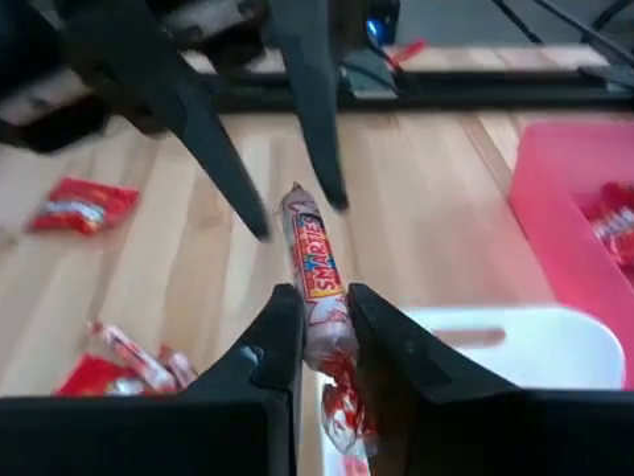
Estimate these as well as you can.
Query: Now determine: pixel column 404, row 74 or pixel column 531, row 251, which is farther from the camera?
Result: pixel column 404, row 74
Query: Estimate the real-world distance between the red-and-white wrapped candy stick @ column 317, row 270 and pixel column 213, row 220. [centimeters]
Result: about 27.3 cm
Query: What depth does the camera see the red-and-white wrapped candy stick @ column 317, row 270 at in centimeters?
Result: about 11.0 cm
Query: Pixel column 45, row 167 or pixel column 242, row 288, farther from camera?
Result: pixel column 45, row 167
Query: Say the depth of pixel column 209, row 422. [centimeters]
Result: about 3.5 cm
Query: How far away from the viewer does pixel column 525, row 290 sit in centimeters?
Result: about 32.3 cm
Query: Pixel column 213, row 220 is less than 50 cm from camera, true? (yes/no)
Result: yes
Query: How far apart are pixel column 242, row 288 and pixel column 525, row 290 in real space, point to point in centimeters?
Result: about 20.8 cm
